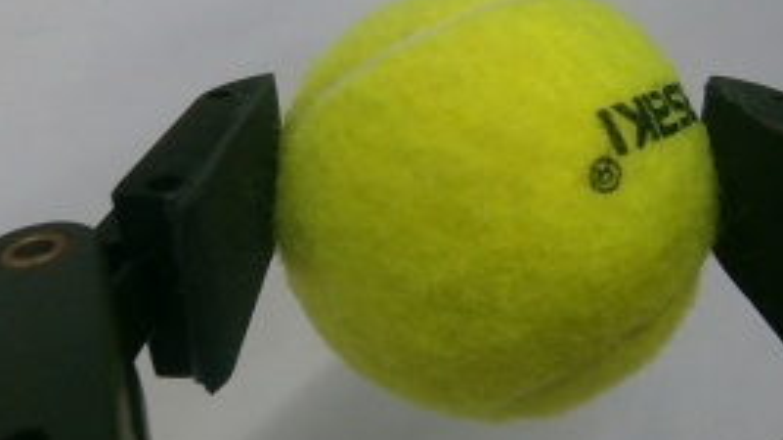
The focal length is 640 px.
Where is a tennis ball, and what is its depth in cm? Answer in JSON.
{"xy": [497, 183], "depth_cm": 8.3}
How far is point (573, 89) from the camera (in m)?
0.087
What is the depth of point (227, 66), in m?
0.217
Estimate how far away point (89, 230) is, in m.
0.077
